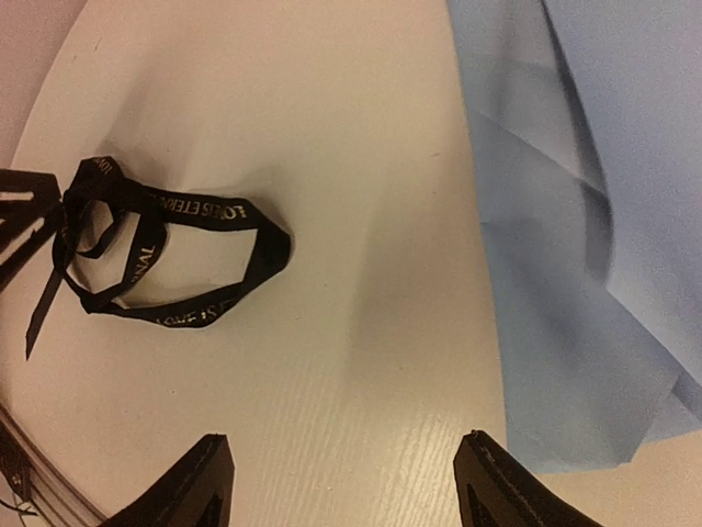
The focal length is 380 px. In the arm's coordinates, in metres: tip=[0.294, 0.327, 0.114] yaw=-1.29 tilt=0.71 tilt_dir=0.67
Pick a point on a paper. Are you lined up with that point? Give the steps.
Paper: at (570, 220)
Going straight down, the gripper lands at: (412, 390)
Gap right in the picture ≈ 0.091 m
Gap up in the picture ≈ 0.085 m
Picture right, in the arm's axes = (cos(yaw), sin(yaw)) = (cos(-1.29), sin(-1.29)) = (0.277, -0.961)
Picture up, in the arm's axes = (-sin(yaw), cos(yaw)) = (0.961, 0.277)
Move = gap right × picture right + gap up × picture up = 0.091 × (0.277, -0.961) + 0.085 × (0.961, 0.277) = (0.107, -0.064) m
Goal = tip + move = (0.294, 0.327) + (0.107, -0.064) = (0.401, 0.263) m
Length of the move = √(0.107² + (-0.064)²) = 0.125 m
Lined up (within 0.02 m)? 0.125 ≥ 0.02, so no
